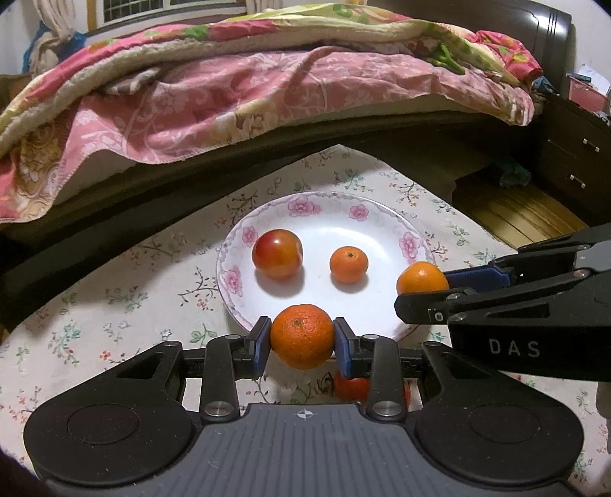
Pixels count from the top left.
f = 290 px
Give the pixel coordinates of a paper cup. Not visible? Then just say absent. absent
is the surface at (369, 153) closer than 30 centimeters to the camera no
